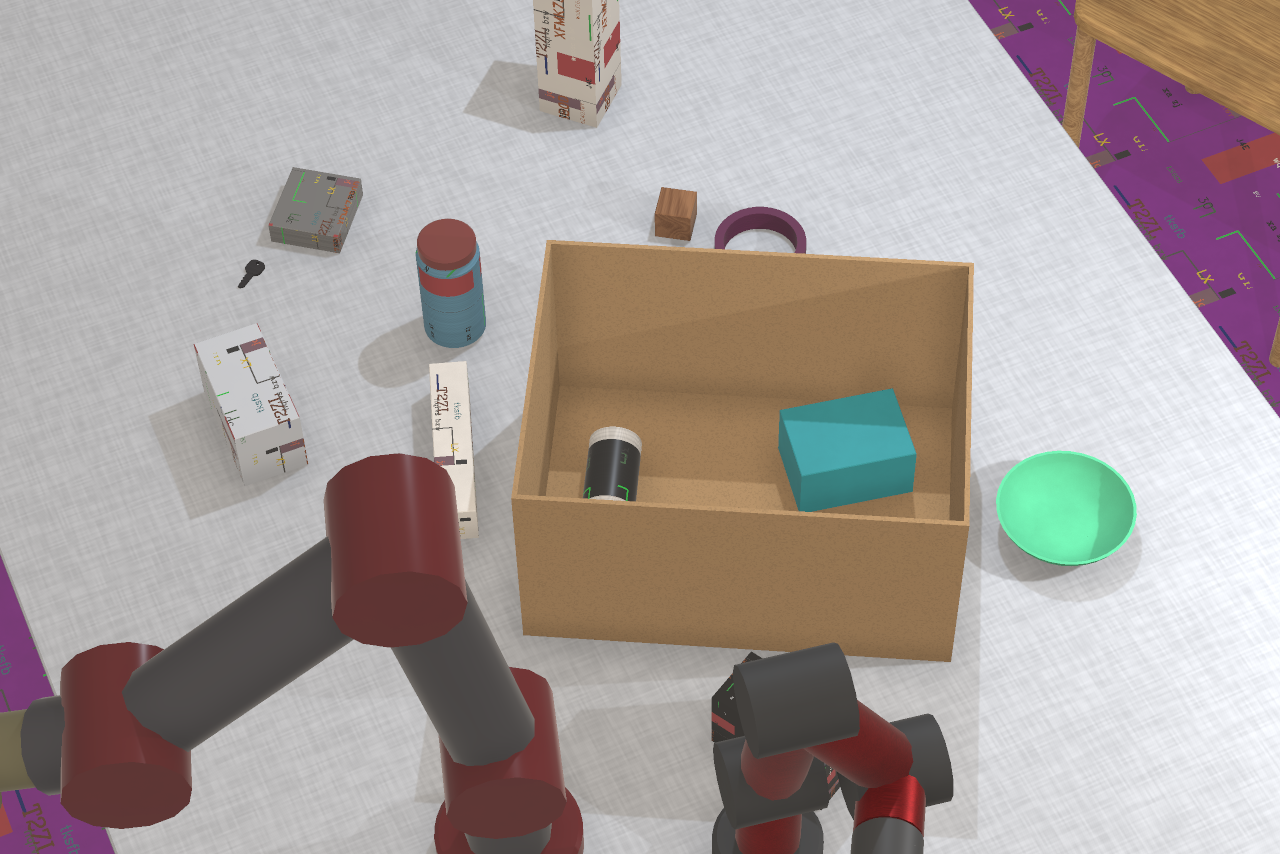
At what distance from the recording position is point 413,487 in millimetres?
2113

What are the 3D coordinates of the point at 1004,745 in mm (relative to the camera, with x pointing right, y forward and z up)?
(332, 2574, -290)

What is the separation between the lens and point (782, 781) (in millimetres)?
2311

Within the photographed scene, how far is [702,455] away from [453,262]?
1.010 ft

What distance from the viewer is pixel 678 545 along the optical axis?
8.248ft

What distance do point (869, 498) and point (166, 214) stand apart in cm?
81.5

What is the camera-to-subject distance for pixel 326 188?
116.55 inches

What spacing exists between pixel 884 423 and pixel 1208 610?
13.86 inches

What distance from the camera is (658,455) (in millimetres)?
2774

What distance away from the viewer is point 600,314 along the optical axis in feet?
8.96

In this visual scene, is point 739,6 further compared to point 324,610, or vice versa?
point 739,6

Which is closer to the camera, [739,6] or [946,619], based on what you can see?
[946,619]

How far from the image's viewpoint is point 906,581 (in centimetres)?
252.9

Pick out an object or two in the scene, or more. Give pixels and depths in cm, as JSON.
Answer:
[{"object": "cube", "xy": [675, 213], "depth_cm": 291.8}]

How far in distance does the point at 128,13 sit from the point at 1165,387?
122.2cm

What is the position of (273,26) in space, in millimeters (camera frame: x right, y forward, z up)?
(-407, 3144, 445)

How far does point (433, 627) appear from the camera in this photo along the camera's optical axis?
6.973 ft

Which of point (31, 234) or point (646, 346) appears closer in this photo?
point (646, 346)
